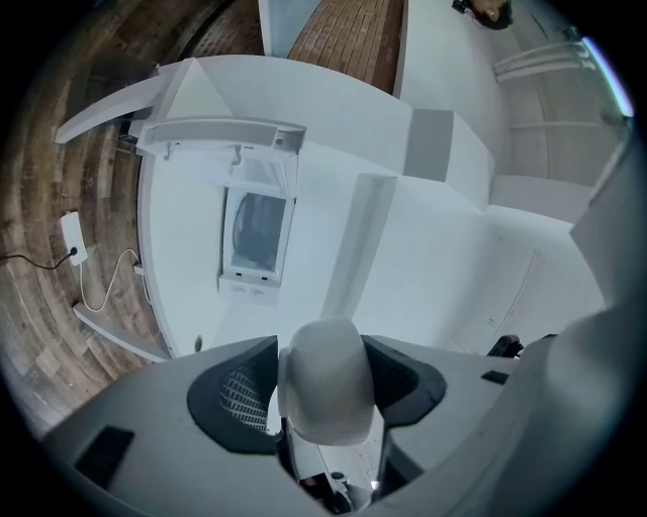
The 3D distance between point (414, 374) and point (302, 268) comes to 86 cm.
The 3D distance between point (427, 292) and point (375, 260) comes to 58 cm.
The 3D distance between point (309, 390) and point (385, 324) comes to 112 cm.
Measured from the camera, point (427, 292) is 99 cm away.
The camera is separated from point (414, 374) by 5 cm.
